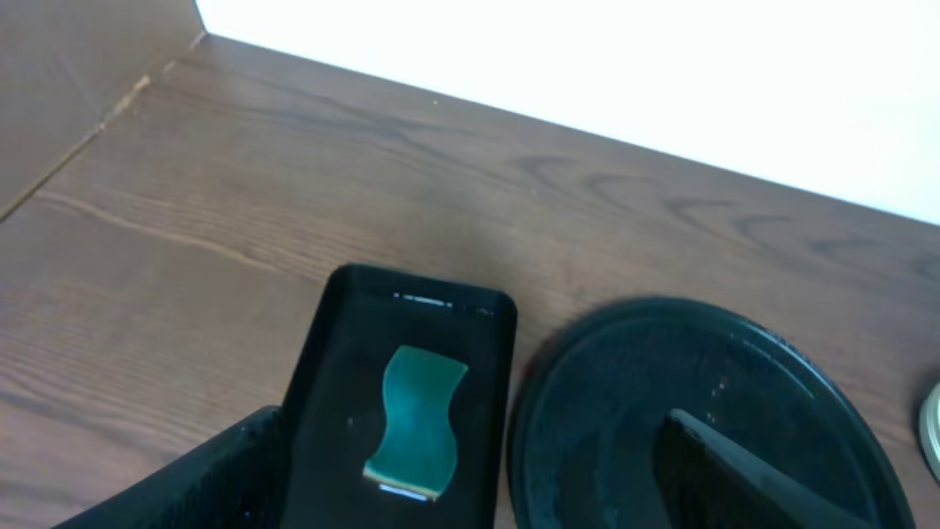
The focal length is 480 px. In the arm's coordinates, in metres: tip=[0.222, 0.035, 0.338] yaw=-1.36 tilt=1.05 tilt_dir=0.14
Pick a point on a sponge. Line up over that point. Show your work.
Sponge: pixel (419, 419)
Where the gripper would land: below the picture
Gap right in the picture ≈ -0.006 m
Gap up in the picture ≈ 0.095 m
Picture right, in the arm's axes = (cos(yaw), sin(yaw)) = (cos(-1.36), sin(-1.36)) = (0.209, -0.978)
Picture up, in the arm's axes = (-sin(yaw), cos(yaw)) = (0.978, 0.209)
Move = gap right × picture right + gap up × picture up = -0.006 × (0.209, -0.978) + 0.095 × (0.978, 0.209) = (0.092, 0.026) m
New position = tip + move = (0.222, 0.035) + (0.092, 0.026) = (0.314, 0.061) m
Length of the move = √(0.092² + 0.026²) = 0.096 m
Already lined up (within 0.02 m)? 0.096 ≥ 0.02, so no
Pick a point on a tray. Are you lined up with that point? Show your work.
Tray: pixel (331, 384)
Where the gripper would land: below the picture
Gap right in the picture ≈ -0.090 m
Gap up in the picture ≈ 0.132 m
Picture right, in the arm's axes = (cos(yaw), sin(yaw)) = (cos(-1.36), sin(-1.36)) = (0.209, -0.978)
Picture up, in the arm's axes = (-sin(yaw), cos(yaw)) = (0.978, 0.209)
Move = gap right × picture right + gap up × picture up = -0.090 × (0.209, -0.978) + 0.132 × (0.978, 0.209) = (0.110, 0.116) m
New position = tip + move = (0.222, 0.035) + (0.110, 0.116) = (0.332, 0.151) m
Length of the move = √(0.110² + 0.116²) = 0.160 m
Lined up (within 0.02 m)? 0.160 ≥ 0.02, so no
